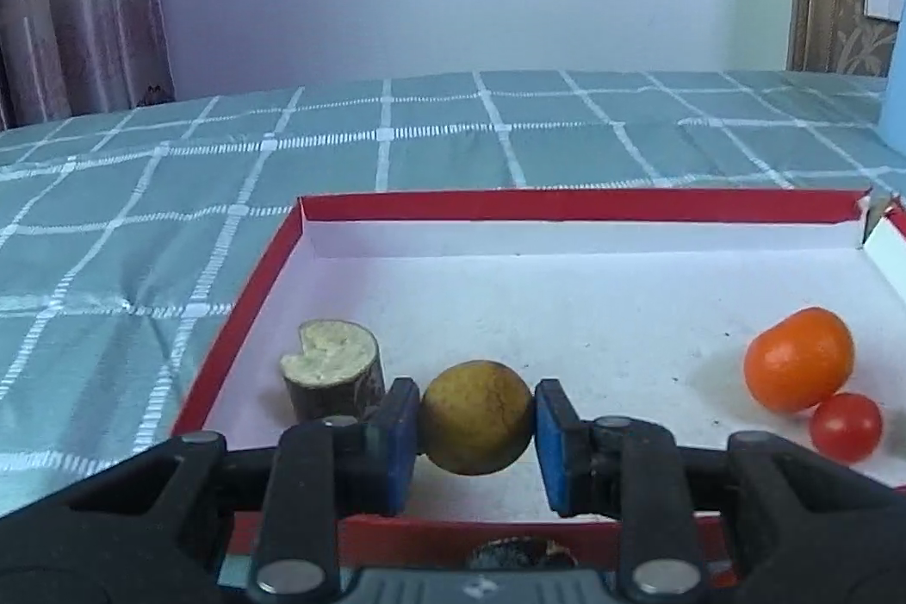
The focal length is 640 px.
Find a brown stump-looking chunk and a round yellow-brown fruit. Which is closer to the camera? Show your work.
Brown stump-looking chunk: at (331, 371), depth ≈ 20.2 cm
Round yellow-brown fruit: at (476, 416), depth ≈ 12.8 cm
Depths: 12.8 < 20.2
Closer: round yellow-brown fruit
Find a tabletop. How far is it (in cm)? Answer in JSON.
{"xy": [67, 226], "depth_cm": 36.6}
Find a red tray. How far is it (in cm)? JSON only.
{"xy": [238, 328], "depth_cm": 23.4}
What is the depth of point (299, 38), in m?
1.156
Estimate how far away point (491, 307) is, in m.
0.287
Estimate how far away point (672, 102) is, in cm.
56.1
